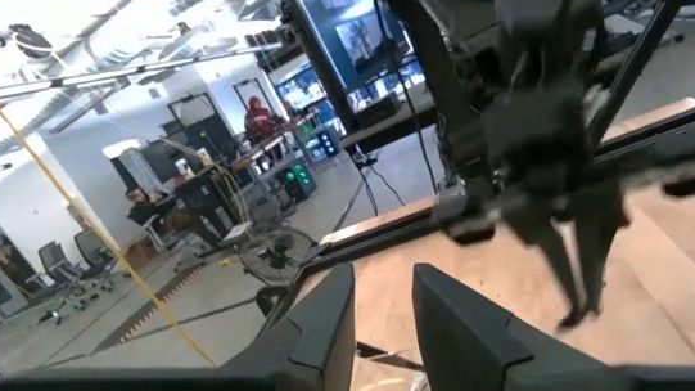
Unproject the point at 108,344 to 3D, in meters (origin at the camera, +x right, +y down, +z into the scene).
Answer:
(-2.168, 1.347, 3.675)

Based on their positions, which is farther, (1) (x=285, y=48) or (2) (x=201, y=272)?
(1) (x=285, y=48)

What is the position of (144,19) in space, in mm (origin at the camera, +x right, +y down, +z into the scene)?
(-2163, -1867, 4401)

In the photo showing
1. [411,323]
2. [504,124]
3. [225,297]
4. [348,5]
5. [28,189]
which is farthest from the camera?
[28,189]

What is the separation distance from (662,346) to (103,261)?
19.851 ft

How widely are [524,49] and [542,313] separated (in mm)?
284

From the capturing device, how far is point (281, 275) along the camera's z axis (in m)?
2.75

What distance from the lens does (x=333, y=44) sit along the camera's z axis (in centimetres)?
113.8

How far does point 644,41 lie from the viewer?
0.58 m

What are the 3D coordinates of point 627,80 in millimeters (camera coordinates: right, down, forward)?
(399, -163, 598)

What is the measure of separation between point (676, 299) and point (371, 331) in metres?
0.33

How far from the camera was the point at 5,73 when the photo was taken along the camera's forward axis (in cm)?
383.8

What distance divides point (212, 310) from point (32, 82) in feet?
9.46

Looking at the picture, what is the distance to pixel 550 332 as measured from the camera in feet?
1.34

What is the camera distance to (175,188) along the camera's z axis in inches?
171.66

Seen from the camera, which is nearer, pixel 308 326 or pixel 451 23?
pixel 308 326

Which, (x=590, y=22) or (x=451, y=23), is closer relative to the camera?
(x=590, y=22)

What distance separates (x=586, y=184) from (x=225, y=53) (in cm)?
546.5

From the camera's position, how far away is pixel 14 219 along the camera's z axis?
190.81 inches

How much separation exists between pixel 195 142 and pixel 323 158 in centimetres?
155.3

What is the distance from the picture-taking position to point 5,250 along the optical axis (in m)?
4.78

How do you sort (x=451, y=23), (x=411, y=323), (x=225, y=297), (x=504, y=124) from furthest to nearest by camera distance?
(x=225, y=297), (x=411, y=323), (x=451, y=23), (x=504, y=124)

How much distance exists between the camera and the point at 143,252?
497.1 cm
